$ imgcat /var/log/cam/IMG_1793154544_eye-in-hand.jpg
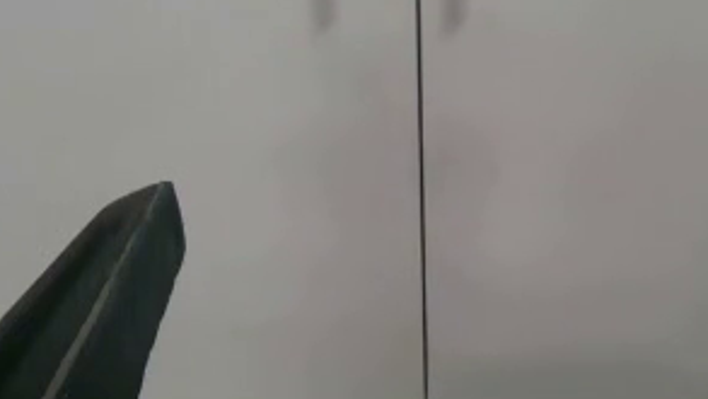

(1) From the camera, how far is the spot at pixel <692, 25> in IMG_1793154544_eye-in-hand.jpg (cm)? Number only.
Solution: 48.1
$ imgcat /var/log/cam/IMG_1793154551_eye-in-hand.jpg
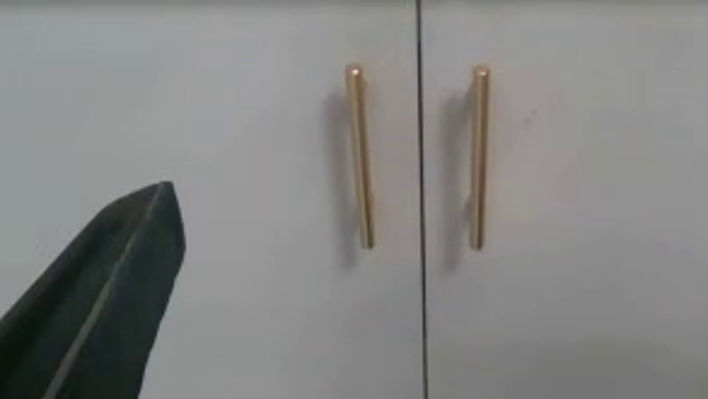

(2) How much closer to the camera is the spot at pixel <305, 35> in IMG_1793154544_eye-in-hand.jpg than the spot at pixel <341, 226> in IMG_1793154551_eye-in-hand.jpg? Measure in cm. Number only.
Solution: 9.1
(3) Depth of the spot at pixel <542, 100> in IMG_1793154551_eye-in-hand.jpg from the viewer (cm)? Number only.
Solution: 51.5
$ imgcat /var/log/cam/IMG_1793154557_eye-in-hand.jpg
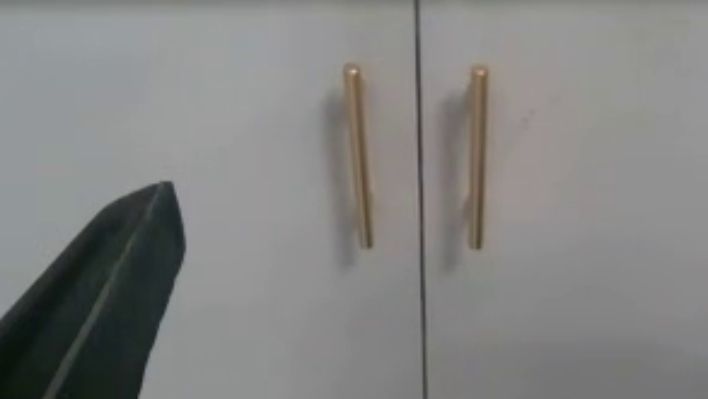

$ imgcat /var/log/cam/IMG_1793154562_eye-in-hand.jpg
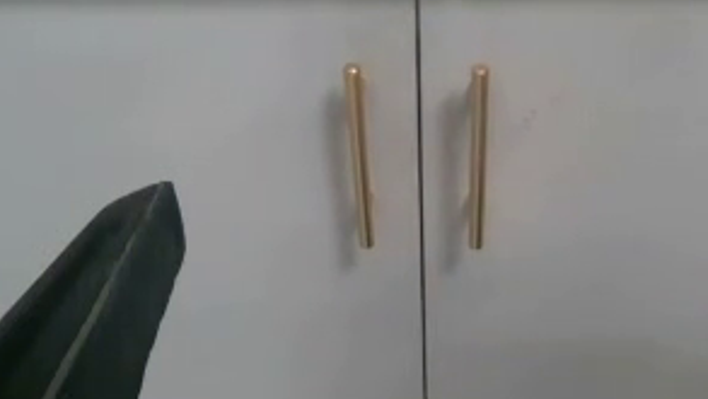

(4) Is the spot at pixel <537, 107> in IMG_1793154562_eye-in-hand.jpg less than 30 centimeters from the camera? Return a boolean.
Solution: false
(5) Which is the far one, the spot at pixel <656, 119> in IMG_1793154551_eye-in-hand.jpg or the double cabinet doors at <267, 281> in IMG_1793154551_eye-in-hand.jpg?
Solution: double cabinet doors at <267, 281> in IMG_1793154551_eye-in-hand.jpg
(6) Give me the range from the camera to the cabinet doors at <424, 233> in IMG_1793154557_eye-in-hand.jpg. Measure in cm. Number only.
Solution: 59.2
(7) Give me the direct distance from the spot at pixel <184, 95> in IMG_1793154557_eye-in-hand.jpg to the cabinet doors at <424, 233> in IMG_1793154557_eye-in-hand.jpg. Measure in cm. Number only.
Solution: 19.9
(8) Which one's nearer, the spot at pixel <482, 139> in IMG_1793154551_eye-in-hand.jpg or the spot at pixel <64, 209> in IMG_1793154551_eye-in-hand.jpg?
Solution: spot at pixel <482, 139> in IMG_1793154551_eye-in-hand.jpg
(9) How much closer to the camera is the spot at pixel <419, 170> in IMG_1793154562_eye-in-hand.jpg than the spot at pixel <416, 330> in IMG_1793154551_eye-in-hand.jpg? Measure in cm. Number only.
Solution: 10.2
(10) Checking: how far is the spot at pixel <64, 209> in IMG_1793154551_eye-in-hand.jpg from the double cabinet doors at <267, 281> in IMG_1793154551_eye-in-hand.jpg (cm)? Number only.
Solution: 16.2
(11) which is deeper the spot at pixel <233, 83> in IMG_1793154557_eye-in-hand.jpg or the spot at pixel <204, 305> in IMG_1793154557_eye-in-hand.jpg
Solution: spot at pixel <204, 305> in IMG_1793154557_eye-in-hand.jpg
